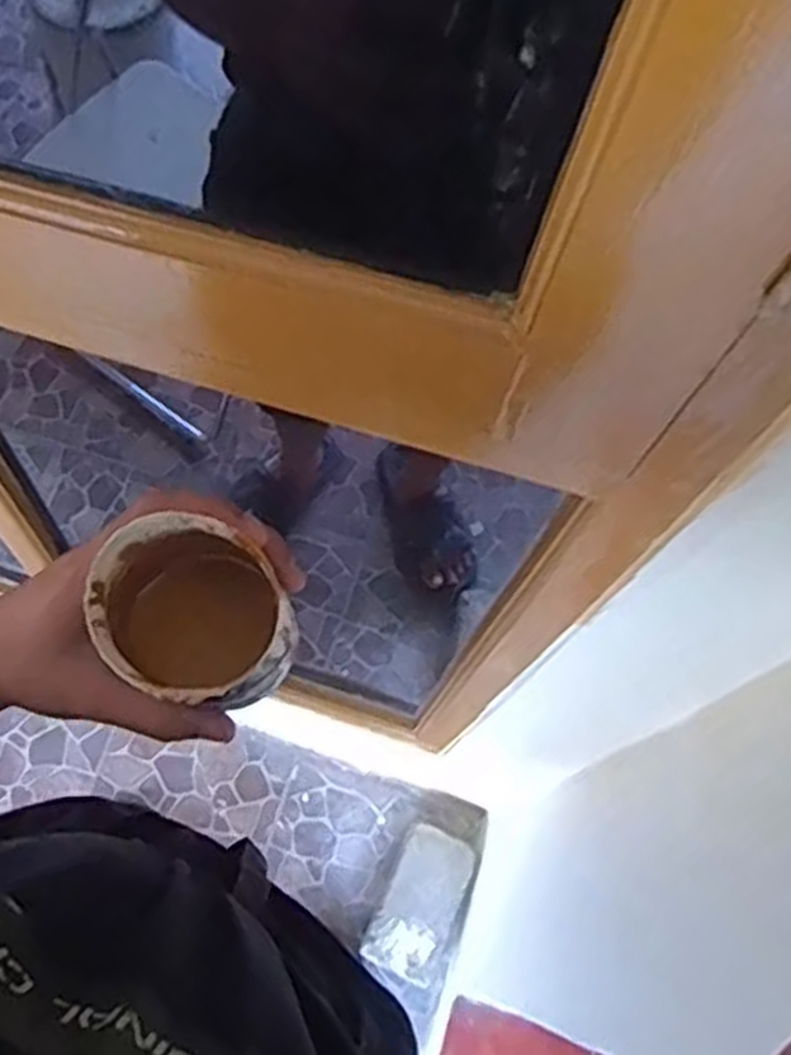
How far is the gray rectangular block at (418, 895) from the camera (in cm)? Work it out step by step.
Edges: (452, 835), (390, 975)
Actual size ≈ 21.9 cm
Apparent size = sqrt((452 - 390)^2 + (975 - 835)^2) = 153 px
Focal length ≈ 950 px
Depth = focal length * actual size / apparent size = 950 * 21.9 / 153 = 136.0 cm
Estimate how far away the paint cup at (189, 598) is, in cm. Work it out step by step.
Edges: (82, 610), (295, 611)
Actual size ≈ 7.8 cm
Apparent size = sqrt((295 - 82)^2 + (611 - 610)^2) = 213 px
Depth = focal length * actual size / apparent size = 950 * 7.8 / 213 = 34.8 cm
